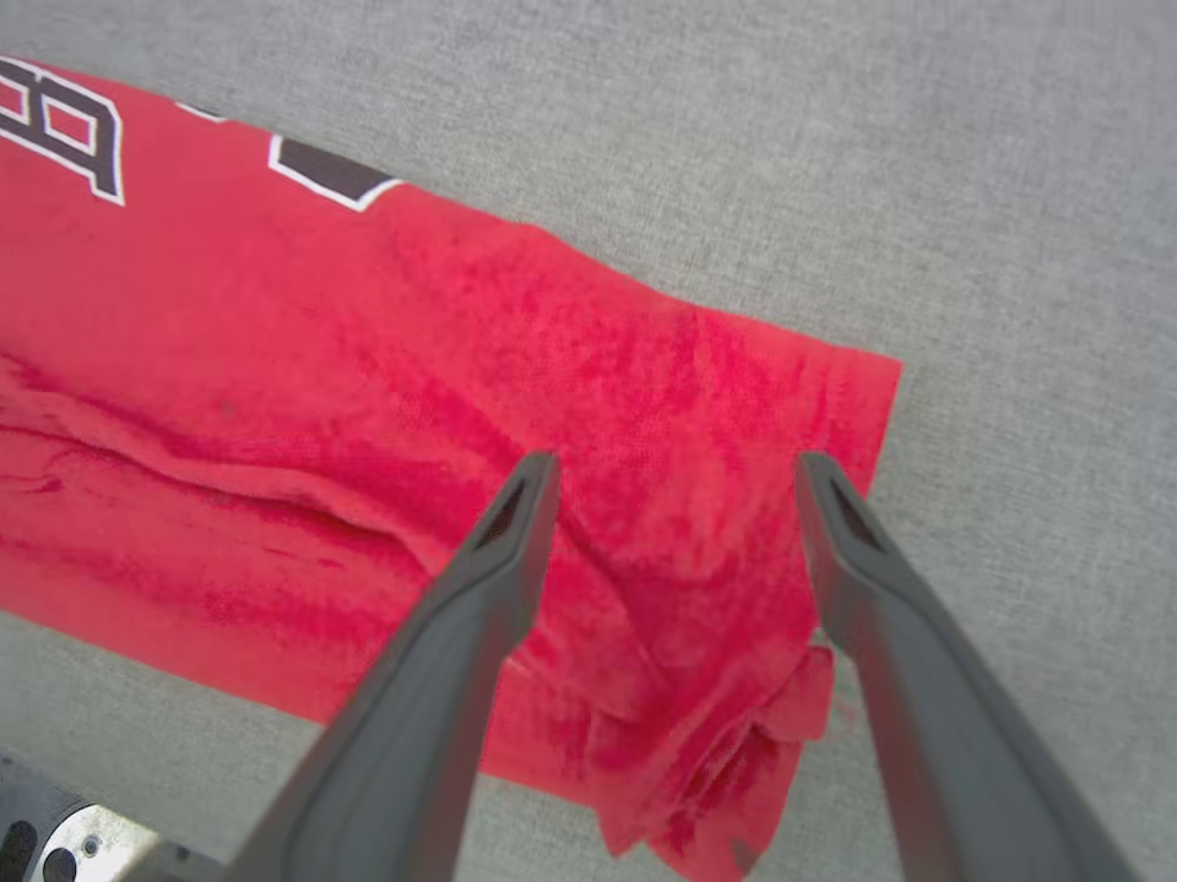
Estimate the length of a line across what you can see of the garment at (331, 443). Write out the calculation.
Physical size ~ 14.9 cm
Edge pixels: (238, 695), (425, 189)
Size in the image = sqrt((425 - 238)**2 + (695 - 189)**2) = 539 px
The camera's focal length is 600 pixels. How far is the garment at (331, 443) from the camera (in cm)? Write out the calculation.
Distance from the camera = focal length * physical size / size in the image = 600 * 14.9 / 539 = 16.6 cm
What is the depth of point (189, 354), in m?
0.167
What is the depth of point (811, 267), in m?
0.171
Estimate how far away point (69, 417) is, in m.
0.163
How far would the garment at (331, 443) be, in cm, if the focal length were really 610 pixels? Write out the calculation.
Distance from the camera = focal length * physical size / size in the image = 610 * 14.9 / 539 = 16.9 cm
